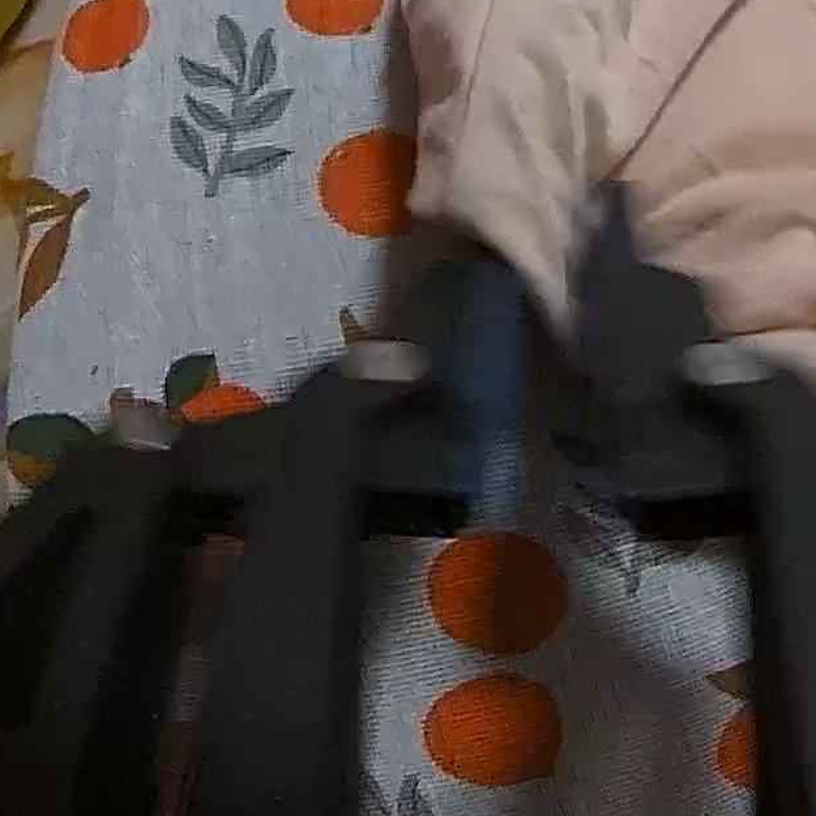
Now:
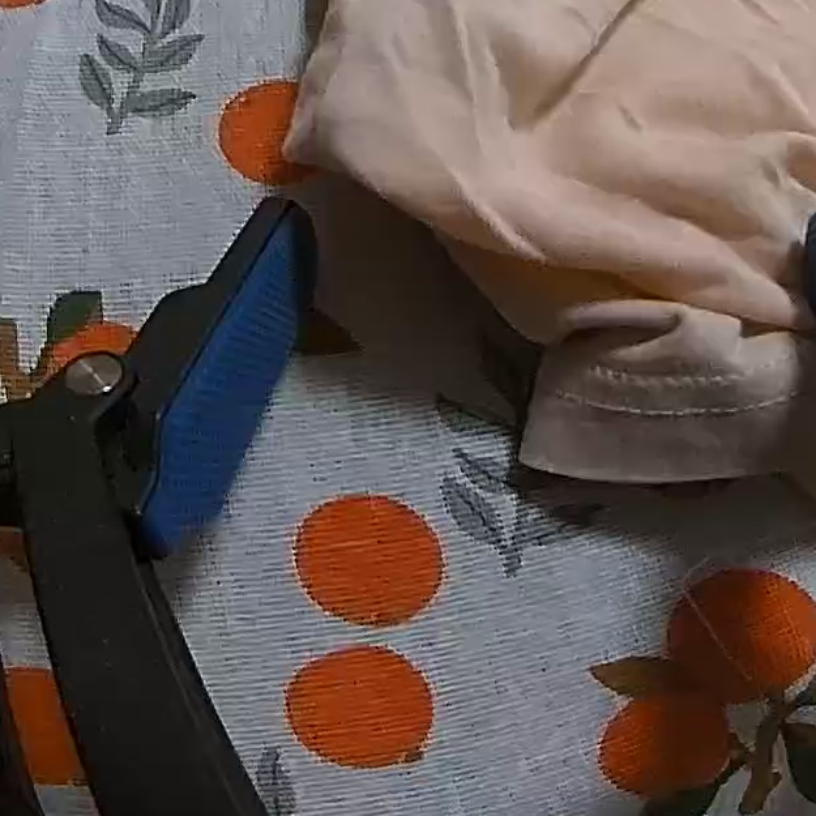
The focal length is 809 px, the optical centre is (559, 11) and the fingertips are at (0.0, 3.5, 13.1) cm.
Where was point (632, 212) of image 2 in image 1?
[735, 247]
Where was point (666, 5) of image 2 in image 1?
[745, 32]
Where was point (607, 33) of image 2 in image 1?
[689, 68]
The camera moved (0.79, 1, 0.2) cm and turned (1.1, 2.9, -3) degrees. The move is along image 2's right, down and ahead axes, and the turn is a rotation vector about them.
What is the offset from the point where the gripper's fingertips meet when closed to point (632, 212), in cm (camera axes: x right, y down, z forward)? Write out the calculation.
Same point in image 1: (735, 247)
Lens distortion: too large to triangulate
Depth by eye ≈ 11.0 cm
Right of the camera = (x - centre x) * depth / focal length = (632 - 559) * 11.0 / 809 = 1.0 cm
Down from the camera = (y - centre y) * depth / focal length = (212 - 11) * 11.0 / 809 = 2.7 cm
From the fingertips = (right, down, depth) - fingertips = (1.0, 2.7, 11.0) - (0.0, 3.5, 13.1) = (1.0, -0.8, -2.1) cm
Would closing now pinch that exact spot? maybe
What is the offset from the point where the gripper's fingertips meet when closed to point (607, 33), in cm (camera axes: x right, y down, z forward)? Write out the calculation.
Same point in image 1: (689, 68)
Lens distortion: small
Corrected for the turn = (689, 68) rotated by (-1.1, -2.9, 3) degrees = (644, 89)
Disparity in y = 89 - 33 = 56 px
Pixels from centre = 89 - 11 = 78 px
Depth = (focal length * move down - pixels from centre * move ahead) / disparity = (809 * 1 - 78 * 0.2) / 56 = (809 - 15.6) / 56 = 793.4 / 56 = 14.2 cm
Right of the camera = (x - centre x) * depth / focal length = (607 - 559) * 14.2 / 809 = 0.8 cm
Down from the camera = (y - centre y) * depth / focal length = (33 - 11) * 14.2 / 809 = 0.4 cm
From the fingertips = (right, down, depth) - fingertips = (0.8, 0.4, 14.2) - (0.0, 3.5, 13.1) = (0.8, -3.1, 1.1) cm
Would closing now pinch that exact spot? no
